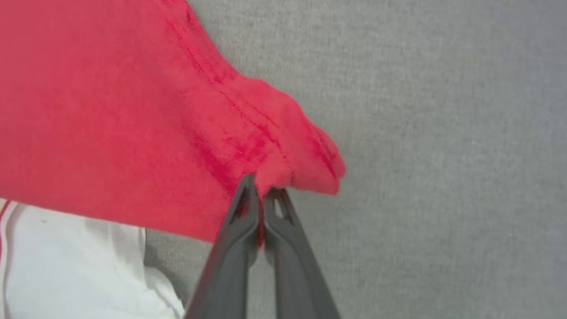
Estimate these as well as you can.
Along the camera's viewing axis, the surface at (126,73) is 157 millimeters out.
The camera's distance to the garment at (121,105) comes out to 155 millimeters.
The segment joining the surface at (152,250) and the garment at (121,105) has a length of 86 millimeters.
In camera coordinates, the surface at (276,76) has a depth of 165 millimeters.
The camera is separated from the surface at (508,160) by 169 millimeters.
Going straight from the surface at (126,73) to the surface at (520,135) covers 234 millimeters.
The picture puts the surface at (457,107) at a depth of 170 millimeters.
